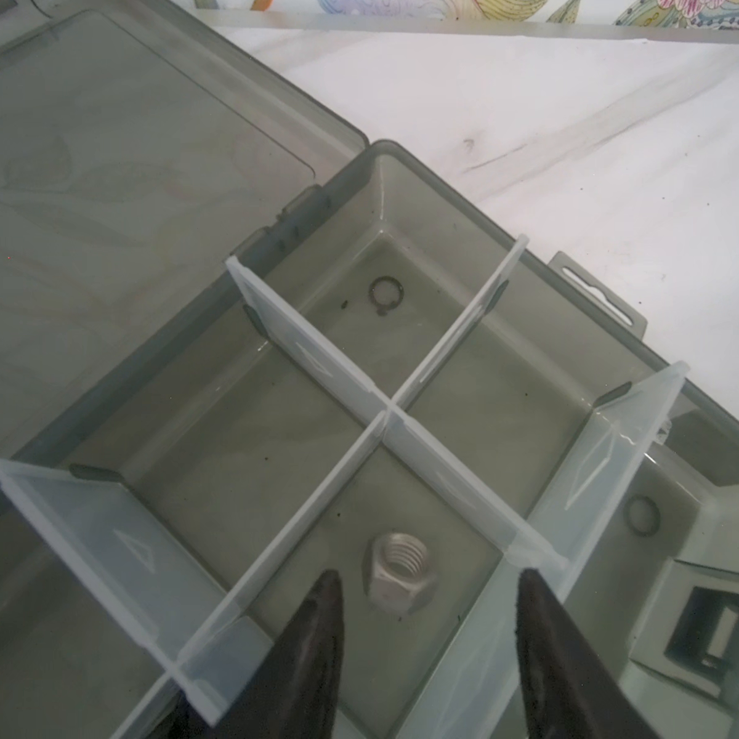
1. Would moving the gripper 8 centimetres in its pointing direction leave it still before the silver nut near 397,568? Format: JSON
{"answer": false}
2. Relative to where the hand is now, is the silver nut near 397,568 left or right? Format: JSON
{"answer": "left"}
